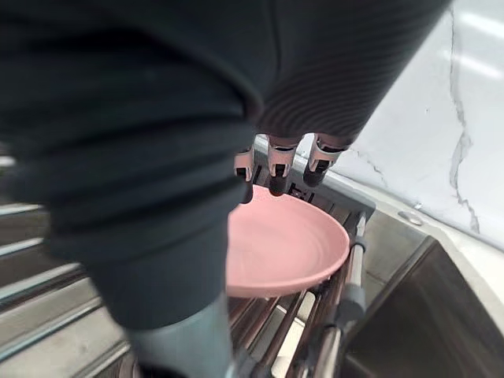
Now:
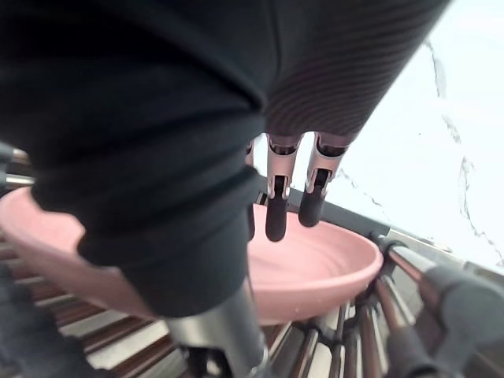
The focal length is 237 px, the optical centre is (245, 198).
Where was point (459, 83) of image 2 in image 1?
[474, 57]
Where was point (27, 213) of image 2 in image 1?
hidden
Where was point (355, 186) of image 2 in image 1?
[361, 154]
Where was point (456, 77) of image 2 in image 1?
[472, 51]
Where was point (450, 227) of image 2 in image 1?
[437, 194]
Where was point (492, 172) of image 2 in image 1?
[486, 148]
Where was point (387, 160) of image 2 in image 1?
[392, 131]
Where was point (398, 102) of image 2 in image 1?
[412, 74]
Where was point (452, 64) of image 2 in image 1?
[470, 37]
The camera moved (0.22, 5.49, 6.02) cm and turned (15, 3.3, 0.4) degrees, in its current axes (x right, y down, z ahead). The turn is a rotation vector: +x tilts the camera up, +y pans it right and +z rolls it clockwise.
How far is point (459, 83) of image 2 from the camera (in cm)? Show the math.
Match in image 1: (474, 57)
Lens distortion: too large to triangulate
Depth ~ 33.8 cm
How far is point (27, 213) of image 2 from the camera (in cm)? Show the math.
Match in image 1: hidden, so can't triangulate
Depth ~ 12.8 cm
